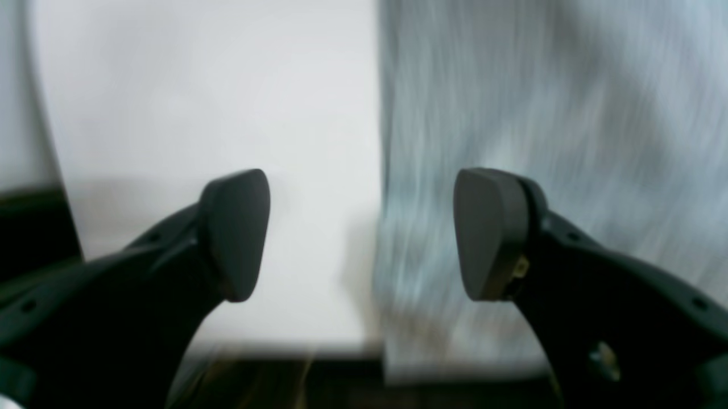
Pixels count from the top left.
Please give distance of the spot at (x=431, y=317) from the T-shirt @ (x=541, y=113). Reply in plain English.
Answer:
16.1 centimeters or so.
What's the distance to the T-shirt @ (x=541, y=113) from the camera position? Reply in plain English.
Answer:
Somewhere near 19.6 centimeters.
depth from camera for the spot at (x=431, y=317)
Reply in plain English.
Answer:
Approximately 23.5 centimeters.
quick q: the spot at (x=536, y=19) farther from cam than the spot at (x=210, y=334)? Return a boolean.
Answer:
False
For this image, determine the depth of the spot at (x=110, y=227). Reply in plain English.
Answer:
It's about 28.4 centimeters away.
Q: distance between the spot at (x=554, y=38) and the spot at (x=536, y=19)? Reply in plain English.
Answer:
Best guess: 1.6 centimeters.
